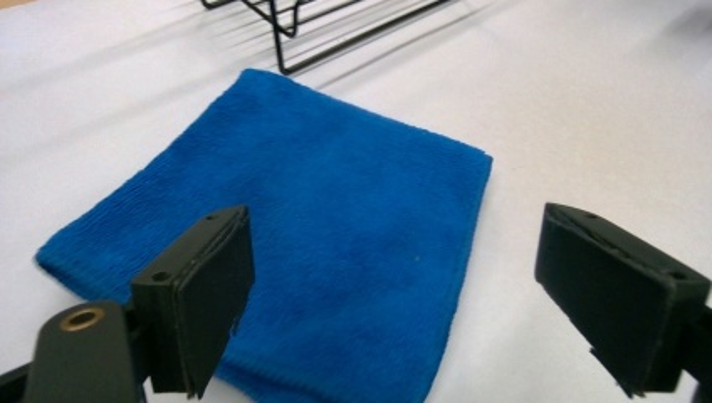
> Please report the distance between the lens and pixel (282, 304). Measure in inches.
5.9 in
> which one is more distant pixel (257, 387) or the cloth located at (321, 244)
The cloth located at (321, 244)
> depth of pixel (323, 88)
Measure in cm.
24.7 cm
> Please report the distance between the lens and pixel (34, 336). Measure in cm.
14.8 cm
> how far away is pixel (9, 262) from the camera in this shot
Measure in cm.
16.4 cm
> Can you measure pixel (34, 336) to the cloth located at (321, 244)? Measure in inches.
4.8 in
